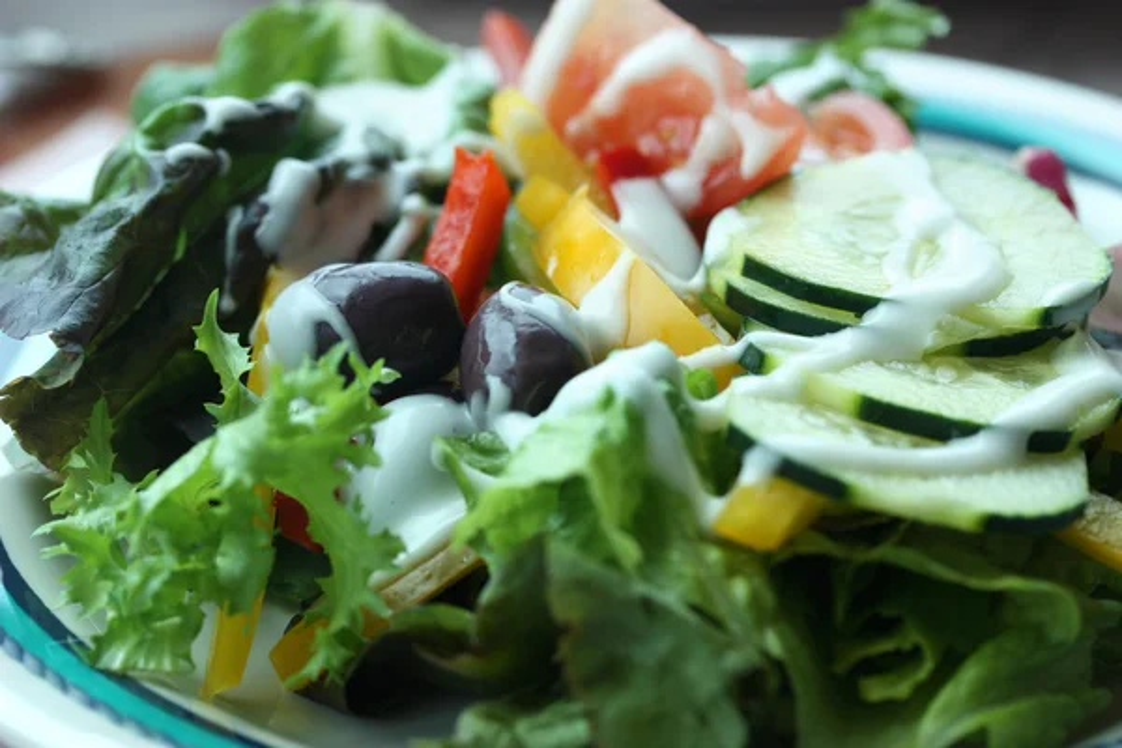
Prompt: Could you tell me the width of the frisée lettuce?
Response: 4.5 cm

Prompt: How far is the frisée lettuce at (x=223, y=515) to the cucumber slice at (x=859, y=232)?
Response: 9.5 cm

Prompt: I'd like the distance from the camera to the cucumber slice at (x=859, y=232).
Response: 24.3 cm

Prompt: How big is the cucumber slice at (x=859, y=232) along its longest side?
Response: 5.1 cm

